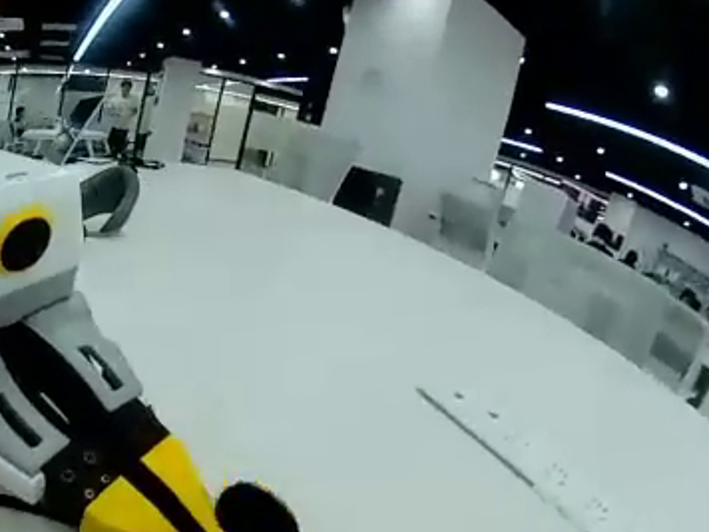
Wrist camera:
[request] Check whether the surface at (x=377, y=275) lies at a greater depth than the surface at (x=604, y=465).
[reply] yes
[request] I'm trying to figure out how much farther back the surface at (x=152, y=112) is than the surface at (x=297, y=160). Any idea?
[reply] 138.9 inches
[request] How much deeper does the surface at (x=562, y=339) sit in the image than the surface at (x=295, y=287)?
[reply] 6.5 inches
[request] What is the distance between the camera and the surface at (x=359, y=184)?
[reply] 103.7 inches
